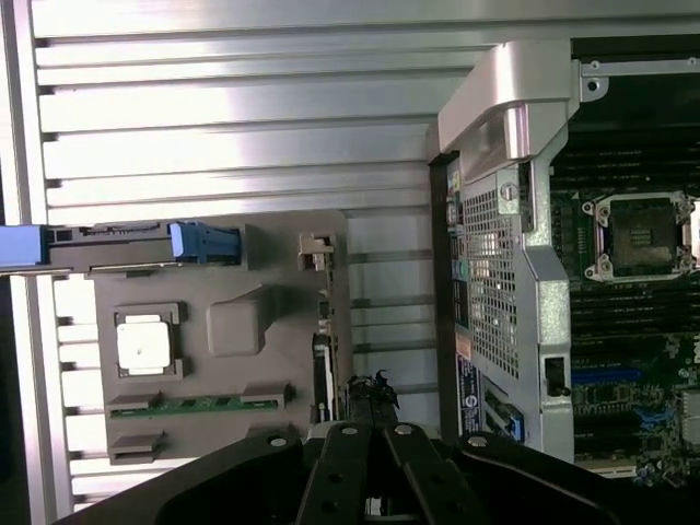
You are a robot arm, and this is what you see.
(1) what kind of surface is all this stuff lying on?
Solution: a ridged silver metal surface
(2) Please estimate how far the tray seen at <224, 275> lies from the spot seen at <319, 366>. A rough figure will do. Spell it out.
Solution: thirteen centimetres
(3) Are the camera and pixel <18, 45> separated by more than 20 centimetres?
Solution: yes
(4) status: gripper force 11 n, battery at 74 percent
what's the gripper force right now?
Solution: the gripper force is 11 n.
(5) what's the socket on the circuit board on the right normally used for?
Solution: it holds a processor and connects it to the rest of the computer.
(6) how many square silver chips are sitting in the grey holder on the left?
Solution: one
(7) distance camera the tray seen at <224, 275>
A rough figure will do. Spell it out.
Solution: thirty-seven centimetres
